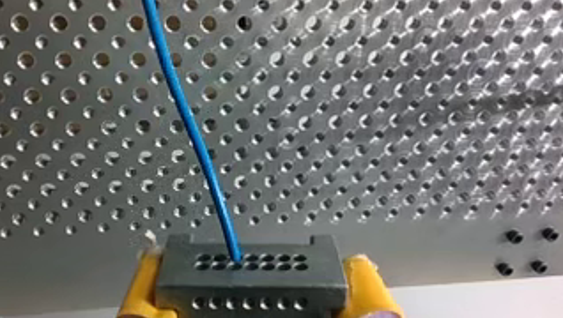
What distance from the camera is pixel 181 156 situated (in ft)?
1.105

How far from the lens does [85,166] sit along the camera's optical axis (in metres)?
0.323

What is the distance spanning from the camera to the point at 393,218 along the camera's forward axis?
386mm

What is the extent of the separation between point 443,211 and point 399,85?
0.343 ft

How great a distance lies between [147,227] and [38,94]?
108 millimetres

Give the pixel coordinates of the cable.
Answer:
(183, 105)

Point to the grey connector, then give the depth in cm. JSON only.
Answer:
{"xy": [245, 271], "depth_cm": 12.0}

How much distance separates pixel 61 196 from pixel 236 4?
16.0 centimetres

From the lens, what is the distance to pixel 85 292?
1.187ft

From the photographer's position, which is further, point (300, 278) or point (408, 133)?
point (408, 133)

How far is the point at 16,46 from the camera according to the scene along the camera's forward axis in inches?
11.28

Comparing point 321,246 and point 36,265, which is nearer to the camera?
point 321,246

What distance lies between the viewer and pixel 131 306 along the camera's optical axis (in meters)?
0.114

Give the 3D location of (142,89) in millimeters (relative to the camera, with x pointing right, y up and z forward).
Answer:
(-82, 41, 314)

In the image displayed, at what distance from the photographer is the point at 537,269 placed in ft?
1.413

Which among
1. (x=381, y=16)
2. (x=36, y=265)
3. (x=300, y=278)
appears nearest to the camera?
(x=300, y=278)

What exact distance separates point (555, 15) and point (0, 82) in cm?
32.9

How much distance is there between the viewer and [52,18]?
0.285m

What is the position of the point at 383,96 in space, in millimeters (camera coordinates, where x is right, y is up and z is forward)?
(64, 39, 343)
